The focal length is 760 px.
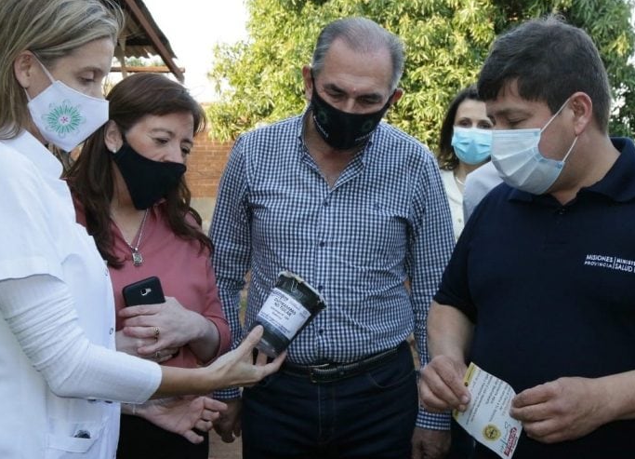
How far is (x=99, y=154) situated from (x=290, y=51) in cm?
1028

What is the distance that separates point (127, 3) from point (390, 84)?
5350 mm

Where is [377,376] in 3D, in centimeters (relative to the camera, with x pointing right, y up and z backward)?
(23, -55, -288)

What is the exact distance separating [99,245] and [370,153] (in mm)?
1083

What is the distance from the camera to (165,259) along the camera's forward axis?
276cm

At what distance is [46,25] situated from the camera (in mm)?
1982

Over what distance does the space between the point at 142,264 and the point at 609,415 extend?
1.60 m

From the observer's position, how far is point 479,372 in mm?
2183

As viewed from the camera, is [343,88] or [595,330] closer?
[595,330]

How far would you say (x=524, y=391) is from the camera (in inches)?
76.6

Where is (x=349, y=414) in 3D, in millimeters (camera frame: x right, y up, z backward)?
(117, -685, -2818)

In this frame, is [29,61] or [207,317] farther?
[207,317]

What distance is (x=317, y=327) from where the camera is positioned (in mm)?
2814

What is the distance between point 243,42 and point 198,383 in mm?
13033

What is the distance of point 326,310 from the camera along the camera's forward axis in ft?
9.30

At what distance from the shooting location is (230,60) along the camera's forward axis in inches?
574

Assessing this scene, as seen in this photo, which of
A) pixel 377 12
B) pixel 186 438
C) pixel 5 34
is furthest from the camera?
pixel 377 12

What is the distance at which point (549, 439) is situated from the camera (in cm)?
195

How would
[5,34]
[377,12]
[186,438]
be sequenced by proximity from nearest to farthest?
[5,34] < [186,438] < [377,12]

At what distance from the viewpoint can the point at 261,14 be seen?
45.4 feet

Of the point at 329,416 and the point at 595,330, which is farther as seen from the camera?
the point at 329,416

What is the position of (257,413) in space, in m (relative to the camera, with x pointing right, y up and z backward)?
(-0.23, -0.70, -2.90)

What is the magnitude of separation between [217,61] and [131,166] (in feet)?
40.3
